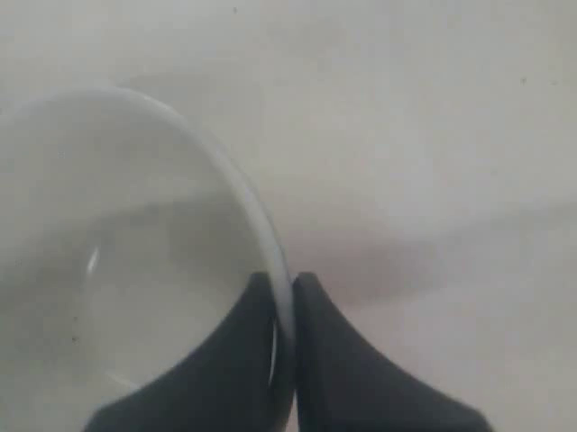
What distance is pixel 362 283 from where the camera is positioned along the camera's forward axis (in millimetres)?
183

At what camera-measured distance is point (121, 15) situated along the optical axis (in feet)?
0.607

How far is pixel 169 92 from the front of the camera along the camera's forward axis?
18.5 cm

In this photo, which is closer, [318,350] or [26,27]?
[318,350]

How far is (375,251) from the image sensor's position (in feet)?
0.597

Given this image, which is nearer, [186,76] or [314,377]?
[314,377]

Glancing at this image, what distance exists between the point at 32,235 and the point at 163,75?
0.261 feet

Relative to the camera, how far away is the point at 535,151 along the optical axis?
176 mm

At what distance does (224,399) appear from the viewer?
60 mm

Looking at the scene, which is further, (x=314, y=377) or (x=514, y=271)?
(x=514, y=271)

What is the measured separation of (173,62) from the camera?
0.184 m

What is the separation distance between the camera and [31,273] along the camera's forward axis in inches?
6.07

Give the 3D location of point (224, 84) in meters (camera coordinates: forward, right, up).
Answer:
(0.183, -0.026, 0.046)

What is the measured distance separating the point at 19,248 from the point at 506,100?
0.613 feet

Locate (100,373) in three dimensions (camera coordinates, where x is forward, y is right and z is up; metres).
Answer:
(0.157, -0.065, -0.062)

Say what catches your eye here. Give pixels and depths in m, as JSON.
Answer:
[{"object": "bowl", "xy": [109, 226], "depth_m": 0.162}]

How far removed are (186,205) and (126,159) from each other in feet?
0.084

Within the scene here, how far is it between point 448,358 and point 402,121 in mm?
98
